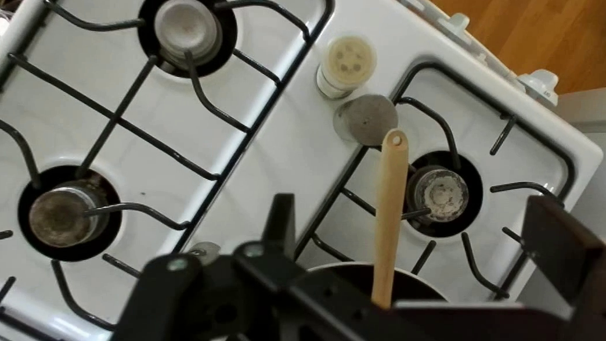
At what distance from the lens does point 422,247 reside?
478 mm

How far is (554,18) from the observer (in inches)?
56.03

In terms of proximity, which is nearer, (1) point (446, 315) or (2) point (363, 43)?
(1) point (446, 315)

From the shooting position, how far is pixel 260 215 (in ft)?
1.471

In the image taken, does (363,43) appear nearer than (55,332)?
Yes

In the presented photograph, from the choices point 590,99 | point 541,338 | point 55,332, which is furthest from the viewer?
point 590,99

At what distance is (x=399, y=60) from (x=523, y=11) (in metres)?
1.243

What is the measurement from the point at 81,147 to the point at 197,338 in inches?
15.51

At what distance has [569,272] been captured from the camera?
126mm

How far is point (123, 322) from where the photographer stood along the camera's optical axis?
91 mm

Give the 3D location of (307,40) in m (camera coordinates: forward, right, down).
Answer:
(0.439, 0.005, -0.135)

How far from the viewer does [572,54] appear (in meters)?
1.438

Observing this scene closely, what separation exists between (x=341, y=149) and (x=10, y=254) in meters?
0.352

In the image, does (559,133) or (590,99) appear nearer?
(559,133)

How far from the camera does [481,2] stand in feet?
4.604

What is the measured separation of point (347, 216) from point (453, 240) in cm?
13.0

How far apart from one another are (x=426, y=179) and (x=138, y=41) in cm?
33.9

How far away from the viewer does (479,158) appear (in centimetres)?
48.0

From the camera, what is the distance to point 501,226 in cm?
48.8

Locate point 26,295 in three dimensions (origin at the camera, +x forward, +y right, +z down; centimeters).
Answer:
(45.0, -27.9, 12.7)

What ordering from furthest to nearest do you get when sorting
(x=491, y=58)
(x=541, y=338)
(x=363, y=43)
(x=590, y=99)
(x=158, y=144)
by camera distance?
(x=590, y=99) > (x=491, y=58) > (x=158, y=144) > (x=363, y=43) > (x=541, y=338)

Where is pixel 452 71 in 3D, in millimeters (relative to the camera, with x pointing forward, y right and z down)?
(453, 163, -107)
